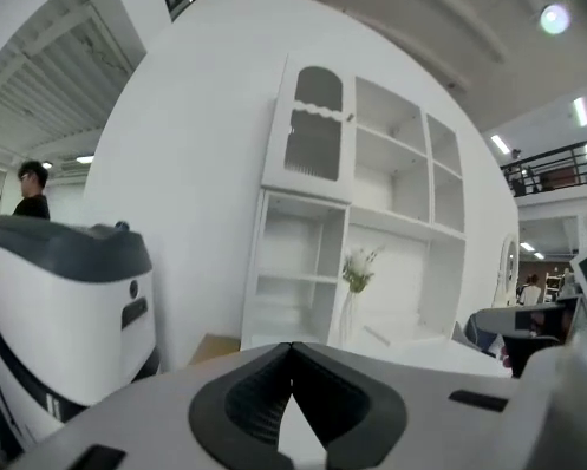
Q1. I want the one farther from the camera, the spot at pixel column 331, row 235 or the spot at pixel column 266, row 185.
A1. The spot at pixel column 331, row 235.

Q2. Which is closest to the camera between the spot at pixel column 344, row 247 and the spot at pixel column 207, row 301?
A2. The spot at pixel column 344, row 247.

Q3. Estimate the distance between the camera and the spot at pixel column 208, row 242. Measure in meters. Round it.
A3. Around 0.72 metres.

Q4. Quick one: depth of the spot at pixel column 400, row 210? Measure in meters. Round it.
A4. Around 0.84 metres.

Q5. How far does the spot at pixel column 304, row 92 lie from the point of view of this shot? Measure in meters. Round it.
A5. Around 0.59 metres.

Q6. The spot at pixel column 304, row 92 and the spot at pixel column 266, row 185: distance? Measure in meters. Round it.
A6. Around 0.41 metres.

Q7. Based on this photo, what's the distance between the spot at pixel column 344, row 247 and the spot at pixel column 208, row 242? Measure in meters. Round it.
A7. Around 0.55 metres.

